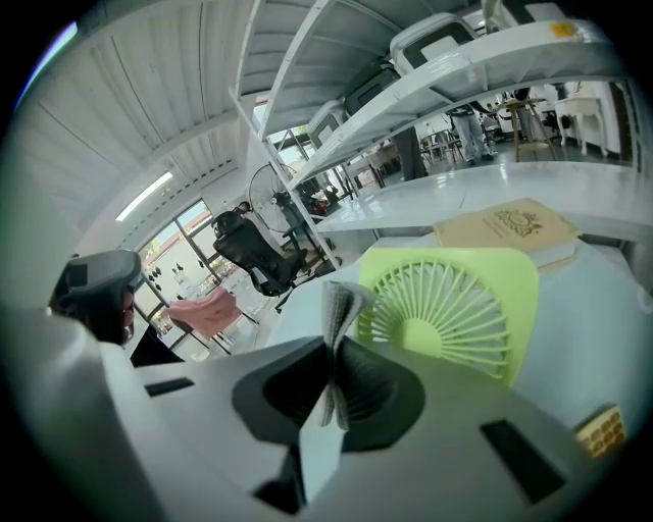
- How far are the spot at (382, 158) and the spot at (228, 162) from each other? Answer in cm. Leave out the unit.
= 367
- How far are the spot at (222, 318) and the spot at (450, 293) from each other? Answer in cm. Leave out the unit.
= 200
- How far are the spot at (415, 152) and the spot at (464, 296) from each other? Answer in cm. Leave out the unit.
= 235
- Say the depth of the spot at (382, 158). Answer in cm. Leave out the unit.
= 198
- Need depth of the spot at (464, 296) from the camera. Answer in cm. Leave out the unit.
= 8
- In this picture, how far from the camera is the spot at (450, 293)? Answer in cm. Leave out the unit.
= 10
